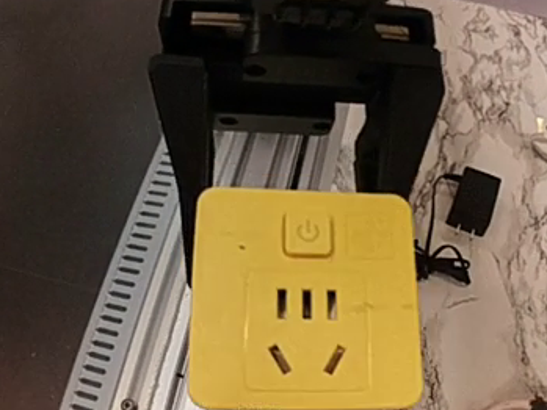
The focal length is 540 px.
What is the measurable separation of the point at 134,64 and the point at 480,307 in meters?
0.427

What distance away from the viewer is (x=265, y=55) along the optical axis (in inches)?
6.94

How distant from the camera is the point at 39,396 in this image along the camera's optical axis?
1.224 ft

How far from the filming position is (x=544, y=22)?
1.967 ft

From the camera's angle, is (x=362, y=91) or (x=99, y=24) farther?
(x=99, y=24)

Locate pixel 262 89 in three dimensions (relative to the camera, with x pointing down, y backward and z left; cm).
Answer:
(-4.6, -21.2, 0.5)

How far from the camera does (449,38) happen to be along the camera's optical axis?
1.903 feet

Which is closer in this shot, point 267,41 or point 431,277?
point 267,41

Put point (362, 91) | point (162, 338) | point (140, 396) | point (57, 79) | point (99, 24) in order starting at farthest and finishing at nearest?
point (99, 24) > point (57, 79) > point (162, 338) > point (140, 396) > point (362, 91)

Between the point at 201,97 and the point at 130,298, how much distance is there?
0.282m

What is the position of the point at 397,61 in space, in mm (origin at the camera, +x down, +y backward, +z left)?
(-49, -176, -42)

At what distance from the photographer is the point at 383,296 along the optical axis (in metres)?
0.137

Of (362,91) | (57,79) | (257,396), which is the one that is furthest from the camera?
(57,79)

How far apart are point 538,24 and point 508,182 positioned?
27.1cm

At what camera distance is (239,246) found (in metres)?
0.140

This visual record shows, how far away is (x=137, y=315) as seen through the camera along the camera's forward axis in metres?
0.409

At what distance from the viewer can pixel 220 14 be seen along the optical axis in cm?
18.2

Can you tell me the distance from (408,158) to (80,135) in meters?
0.411

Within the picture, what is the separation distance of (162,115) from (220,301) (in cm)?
7.0

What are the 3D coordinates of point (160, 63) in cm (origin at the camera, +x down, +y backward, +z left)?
(-4.6, -17.0, 3.7)

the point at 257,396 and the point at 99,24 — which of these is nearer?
the point at 257,396

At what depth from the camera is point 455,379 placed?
371 millimetres

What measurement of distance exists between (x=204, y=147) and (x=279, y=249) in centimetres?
5.2
